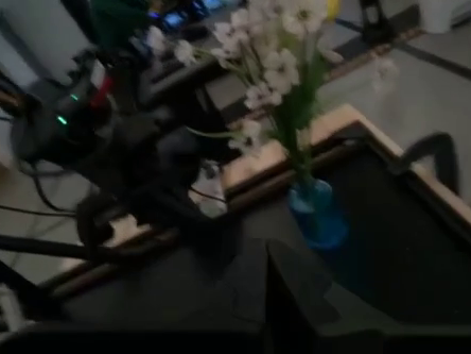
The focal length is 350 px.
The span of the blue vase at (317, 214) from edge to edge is 6.1 centimetres.
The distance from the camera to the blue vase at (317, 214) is 46.5 centimetres.
